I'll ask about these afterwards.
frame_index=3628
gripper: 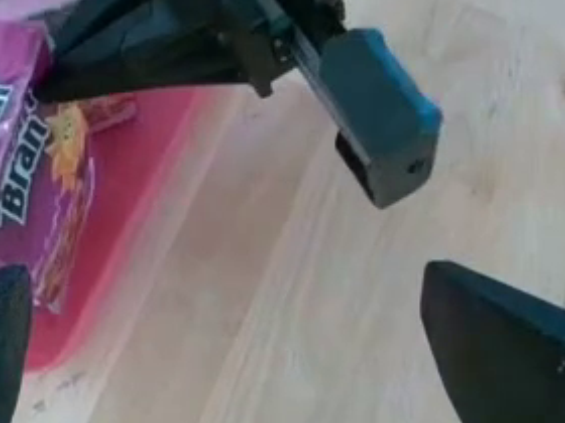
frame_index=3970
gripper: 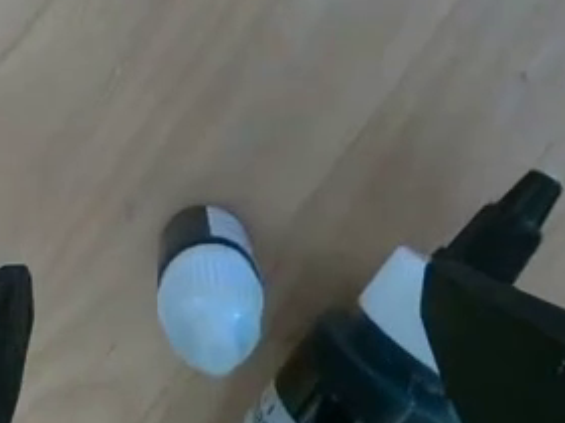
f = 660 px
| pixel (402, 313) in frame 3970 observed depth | 12.1 cm |
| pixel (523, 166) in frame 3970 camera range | 14.3 cm |
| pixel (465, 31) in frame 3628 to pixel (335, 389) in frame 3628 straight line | 21.6 cm |
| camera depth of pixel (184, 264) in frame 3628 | 32.8 cm |
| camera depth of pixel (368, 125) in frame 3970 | 13.5 cm |
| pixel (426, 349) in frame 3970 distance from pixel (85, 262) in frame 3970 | 6.9 cm |
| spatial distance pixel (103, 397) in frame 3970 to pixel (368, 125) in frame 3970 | 8.3 cm |
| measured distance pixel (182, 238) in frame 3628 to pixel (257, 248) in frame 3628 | 3.8 cm |
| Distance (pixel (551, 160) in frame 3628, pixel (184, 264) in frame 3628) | 20.3 cm |
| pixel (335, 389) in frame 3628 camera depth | 32.1 cm |
